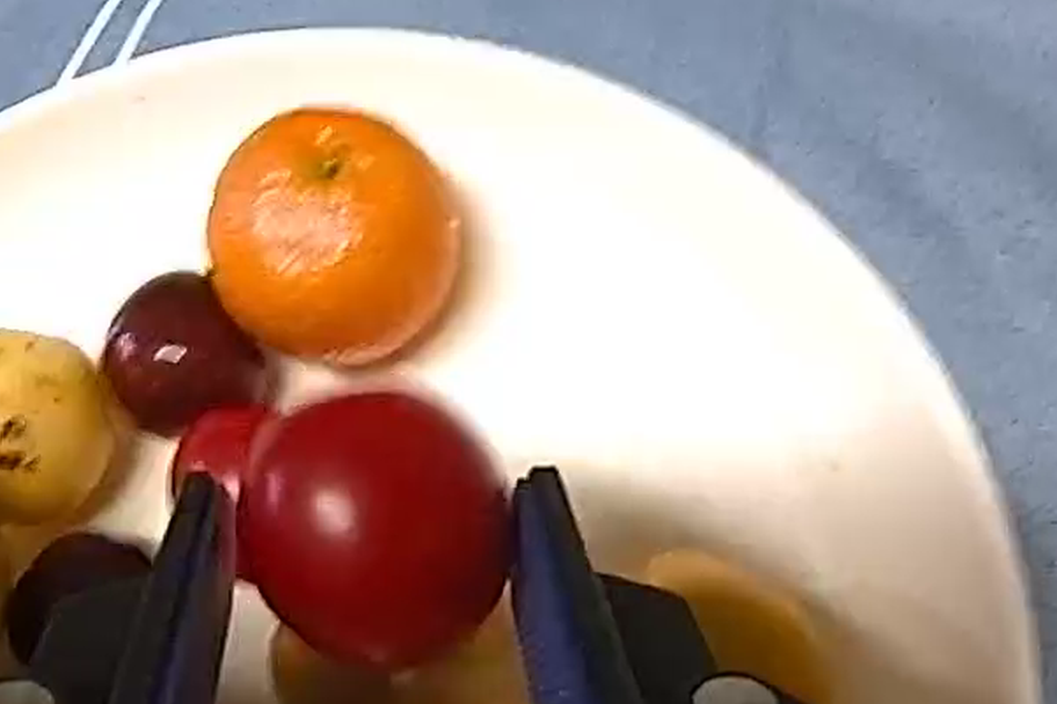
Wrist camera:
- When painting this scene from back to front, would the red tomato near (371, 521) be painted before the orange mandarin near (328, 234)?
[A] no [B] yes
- [A]
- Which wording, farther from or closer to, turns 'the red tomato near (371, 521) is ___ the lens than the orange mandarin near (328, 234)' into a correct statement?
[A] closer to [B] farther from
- [A]
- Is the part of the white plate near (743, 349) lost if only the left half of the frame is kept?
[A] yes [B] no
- [A]
